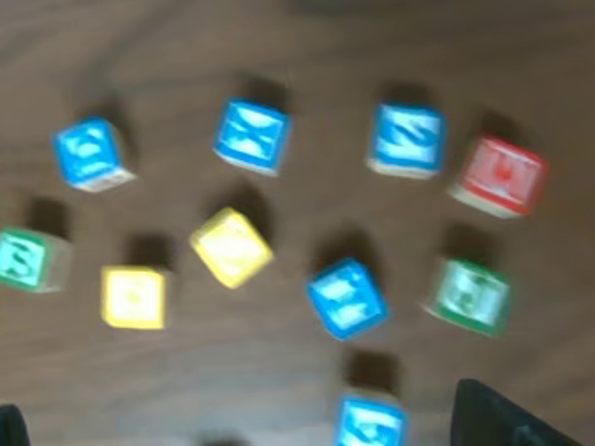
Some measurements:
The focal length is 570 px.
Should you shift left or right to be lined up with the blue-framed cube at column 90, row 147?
left
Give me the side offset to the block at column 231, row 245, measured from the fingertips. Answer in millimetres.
right 3 mm
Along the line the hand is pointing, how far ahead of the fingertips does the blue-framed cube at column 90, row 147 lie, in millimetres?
235 mm
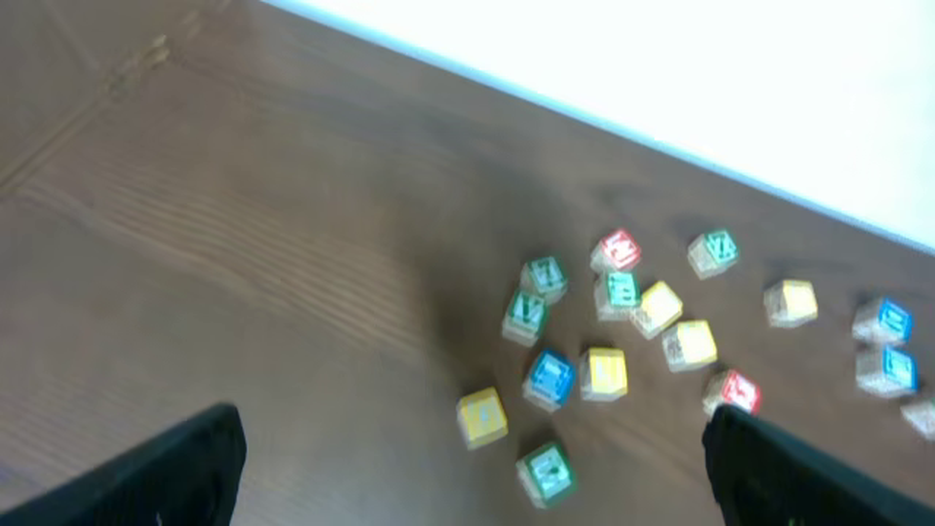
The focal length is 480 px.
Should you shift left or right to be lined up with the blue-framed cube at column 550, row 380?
right
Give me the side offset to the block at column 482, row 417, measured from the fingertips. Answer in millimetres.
right 9 mm
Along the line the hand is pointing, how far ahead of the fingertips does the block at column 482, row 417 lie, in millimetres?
203 mm
